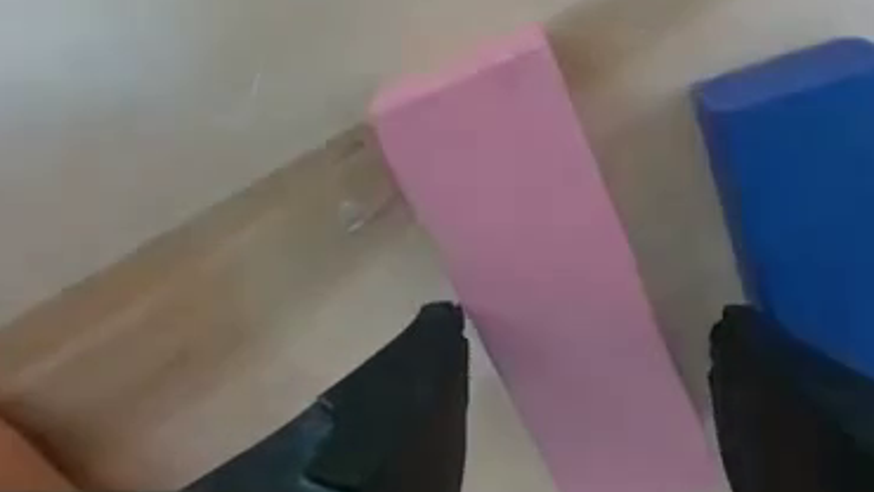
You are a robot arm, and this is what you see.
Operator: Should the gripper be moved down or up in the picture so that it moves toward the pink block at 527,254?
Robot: Up
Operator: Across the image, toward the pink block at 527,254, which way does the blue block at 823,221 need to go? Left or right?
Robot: Left
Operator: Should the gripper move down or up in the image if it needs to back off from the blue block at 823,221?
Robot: Down
